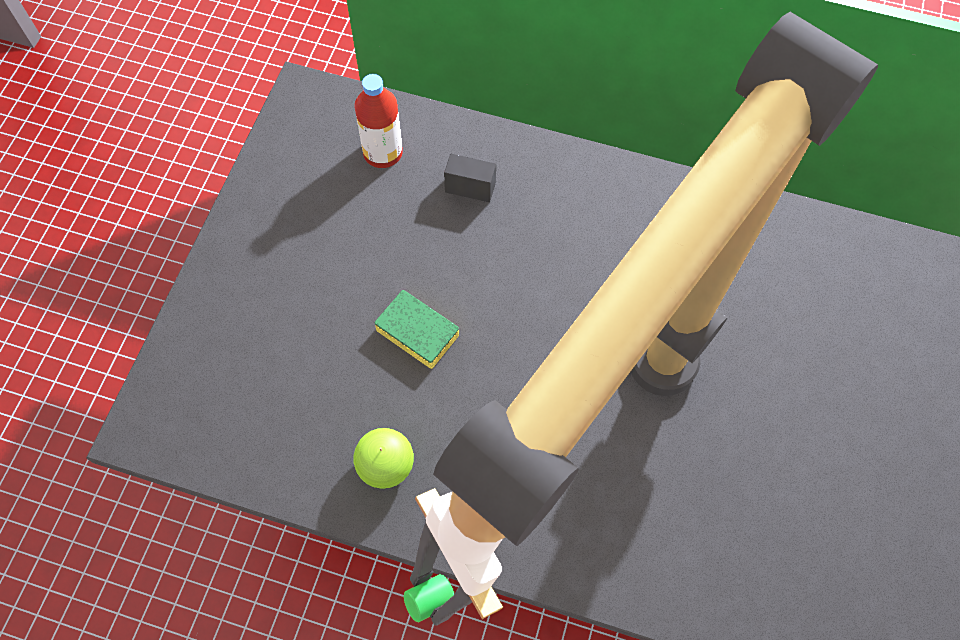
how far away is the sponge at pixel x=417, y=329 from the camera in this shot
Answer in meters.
1.38 m
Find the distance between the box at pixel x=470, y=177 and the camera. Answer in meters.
1.46 m
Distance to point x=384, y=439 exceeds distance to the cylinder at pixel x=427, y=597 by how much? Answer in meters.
0.34 m
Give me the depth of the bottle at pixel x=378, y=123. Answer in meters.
1.43 m
